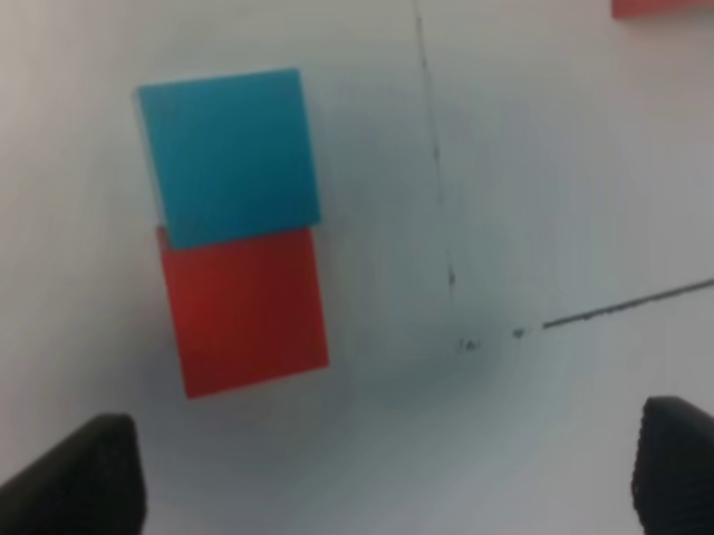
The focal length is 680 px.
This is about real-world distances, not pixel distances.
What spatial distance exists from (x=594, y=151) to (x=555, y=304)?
61 millimetres

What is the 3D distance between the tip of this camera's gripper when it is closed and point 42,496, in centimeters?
5.3

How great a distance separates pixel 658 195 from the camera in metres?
0.276

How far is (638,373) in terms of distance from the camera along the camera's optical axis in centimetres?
29.1

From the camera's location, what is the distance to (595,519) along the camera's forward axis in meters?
0.299

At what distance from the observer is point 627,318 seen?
0.283 m

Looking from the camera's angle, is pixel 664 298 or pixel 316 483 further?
pixel 664 298

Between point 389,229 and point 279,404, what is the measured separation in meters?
0.070

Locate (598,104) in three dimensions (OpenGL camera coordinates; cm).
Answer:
(8.9, 6.1, -25.6)

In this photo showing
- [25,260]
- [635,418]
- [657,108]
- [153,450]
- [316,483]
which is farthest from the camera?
[635,418]

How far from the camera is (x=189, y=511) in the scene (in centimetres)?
22.5

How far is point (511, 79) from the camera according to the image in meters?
0.240

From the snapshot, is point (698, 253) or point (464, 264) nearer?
point (464, 264)

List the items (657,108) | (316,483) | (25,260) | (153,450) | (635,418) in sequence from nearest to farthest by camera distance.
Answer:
(25,260)
(153,450)
(316,483)
(657,108)
(635,418)

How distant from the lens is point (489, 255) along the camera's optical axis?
0.251 metres

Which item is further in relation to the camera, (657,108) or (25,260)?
(657,108)

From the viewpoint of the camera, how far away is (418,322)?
0.245 metres

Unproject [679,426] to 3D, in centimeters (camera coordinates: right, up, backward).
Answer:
(4.8, -2.4, -10.4)

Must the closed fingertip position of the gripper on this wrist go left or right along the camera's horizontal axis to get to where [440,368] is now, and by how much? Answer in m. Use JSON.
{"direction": "right", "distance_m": 0.027}

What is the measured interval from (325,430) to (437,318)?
0.186 feet

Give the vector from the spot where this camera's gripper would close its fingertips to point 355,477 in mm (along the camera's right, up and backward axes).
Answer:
(-4, -46, -127)

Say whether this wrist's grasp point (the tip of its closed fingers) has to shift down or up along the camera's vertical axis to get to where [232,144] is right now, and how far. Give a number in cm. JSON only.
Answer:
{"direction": "up", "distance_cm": 6.3}

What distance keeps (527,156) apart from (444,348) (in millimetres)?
76

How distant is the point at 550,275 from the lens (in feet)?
0.864

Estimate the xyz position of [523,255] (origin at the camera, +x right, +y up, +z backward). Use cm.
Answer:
(6.2, 0.5, -25.7)

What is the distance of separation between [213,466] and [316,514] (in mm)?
44

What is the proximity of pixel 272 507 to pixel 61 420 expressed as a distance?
77mm
